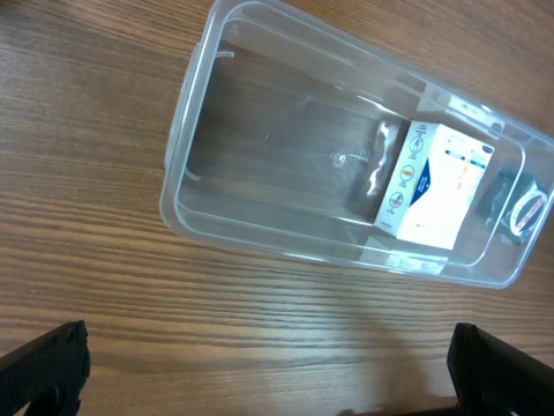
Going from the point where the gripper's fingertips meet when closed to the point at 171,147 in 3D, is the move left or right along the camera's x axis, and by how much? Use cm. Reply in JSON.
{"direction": "left", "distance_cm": 7.4}

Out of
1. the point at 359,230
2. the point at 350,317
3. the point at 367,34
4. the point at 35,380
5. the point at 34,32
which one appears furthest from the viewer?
the point at 350,317

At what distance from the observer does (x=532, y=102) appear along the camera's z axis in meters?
0.410

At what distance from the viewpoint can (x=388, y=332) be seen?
0.432 m

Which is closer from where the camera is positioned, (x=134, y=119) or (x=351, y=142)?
(x=134, y=119)

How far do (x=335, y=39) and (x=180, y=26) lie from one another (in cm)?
12.4

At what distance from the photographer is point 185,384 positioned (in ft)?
1.145

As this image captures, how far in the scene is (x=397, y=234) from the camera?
34.4cm

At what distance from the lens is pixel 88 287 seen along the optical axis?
0.289 m

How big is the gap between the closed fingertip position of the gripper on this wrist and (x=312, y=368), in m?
0.340

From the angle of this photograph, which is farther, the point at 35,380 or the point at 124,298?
the point at 124,298

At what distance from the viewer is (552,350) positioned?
58.2 centimetres

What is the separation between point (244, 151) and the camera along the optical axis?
1.000ft

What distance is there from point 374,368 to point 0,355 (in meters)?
0.371

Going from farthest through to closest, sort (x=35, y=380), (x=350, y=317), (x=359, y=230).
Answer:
(x=350, y=317) → (x=359, y=230) → (x=35, y=380)

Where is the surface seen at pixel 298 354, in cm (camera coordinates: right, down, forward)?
(2.2, 15.2, 39.0)

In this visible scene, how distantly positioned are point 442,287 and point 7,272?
0.432m

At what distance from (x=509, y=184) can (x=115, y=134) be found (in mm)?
418

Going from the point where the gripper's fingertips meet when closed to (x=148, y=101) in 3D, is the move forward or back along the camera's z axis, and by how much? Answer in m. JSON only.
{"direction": "forward", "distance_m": 0.172}

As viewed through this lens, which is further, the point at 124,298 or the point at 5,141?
the point at 124,298

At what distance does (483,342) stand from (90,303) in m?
0.291

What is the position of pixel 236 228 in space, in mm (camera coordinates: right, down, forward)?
(-35, 17, 320)

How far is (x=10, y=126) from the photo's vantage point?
24.0 cm

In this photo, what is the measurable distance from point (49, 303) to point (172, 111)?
0.174 meters

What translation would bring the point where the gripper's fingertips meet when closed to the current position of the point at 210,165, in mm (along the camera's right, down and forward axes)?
(-50, -67, 203)

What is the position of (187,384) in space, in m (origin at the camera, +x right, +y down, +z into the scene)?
(-0.085, 0.166, 0.350)

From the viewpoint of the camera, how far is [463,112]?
14.79 inches
